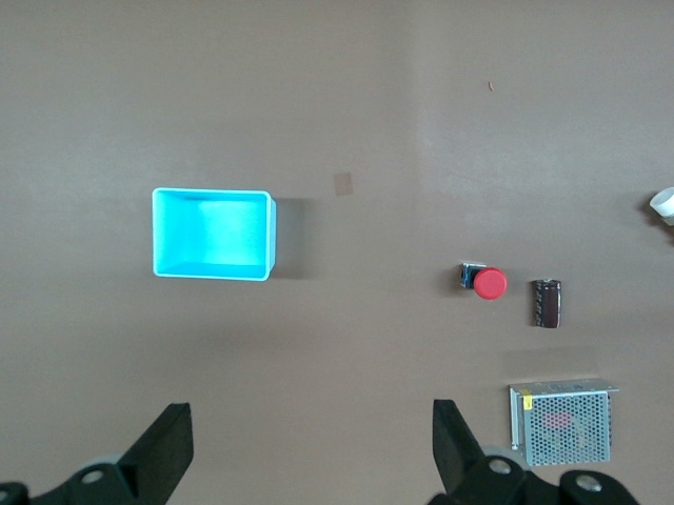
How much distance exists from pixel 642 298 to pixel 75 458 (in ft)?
2.747

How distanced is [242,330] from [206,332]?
5.1 cm

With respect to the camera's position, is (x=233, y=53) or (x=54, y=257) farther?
(x=54, y=257)

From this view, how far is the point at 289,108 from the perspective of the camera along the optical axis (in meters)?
0.537

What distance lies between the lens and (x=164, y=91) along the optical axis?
541 millimetres

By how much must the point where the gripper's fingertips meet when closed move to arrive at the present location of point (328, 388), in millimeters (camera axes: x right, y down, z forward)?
(-7, 123, 409)

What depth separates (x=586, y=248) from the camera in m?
0.540

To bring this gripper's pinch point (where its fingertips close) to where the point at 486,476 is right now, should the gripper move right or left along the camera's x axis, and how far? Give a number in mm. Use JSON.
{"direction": "right", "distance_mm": 47}

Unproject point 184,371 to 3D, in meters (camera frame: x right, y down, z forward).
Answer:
(-0.222, 0.164, 0.579)

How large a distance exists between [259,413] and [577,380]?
0.447 meters

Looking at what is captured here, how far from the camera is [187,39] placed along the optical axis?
53.3cm

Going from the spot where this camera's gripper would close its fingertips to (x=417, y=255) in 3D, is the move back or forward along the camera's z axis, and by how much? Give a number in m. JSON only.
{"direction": "forward", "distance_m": 0.386}

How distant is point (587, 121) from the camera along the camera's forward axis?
0.524 meters

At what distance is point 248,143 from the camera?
544mm

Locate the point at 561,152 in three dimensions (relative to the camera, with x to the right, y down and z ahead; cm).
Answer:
(28.9, -13.7, 52.9)

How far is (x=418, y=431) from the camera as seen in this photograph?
0.575m

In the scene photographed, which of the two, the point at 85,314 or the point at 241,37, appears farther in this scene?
the point at 85,314

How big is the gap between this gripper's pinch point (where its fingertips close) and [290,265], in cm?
40.1

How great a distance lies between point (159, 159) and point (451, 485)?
0.551 m

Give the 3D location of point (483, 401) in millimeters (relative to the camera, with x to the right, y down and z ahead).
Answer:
(200, 202, 567)

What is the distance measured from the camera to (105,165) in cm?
55.4

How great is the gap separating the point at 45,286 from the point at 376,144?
1.656 ft

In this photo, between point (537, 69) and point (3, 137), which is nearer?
point (537, 69)

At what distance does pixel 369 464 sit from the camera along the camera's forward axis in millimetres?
582

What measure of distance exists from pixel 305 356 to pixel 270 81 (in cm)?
37.4
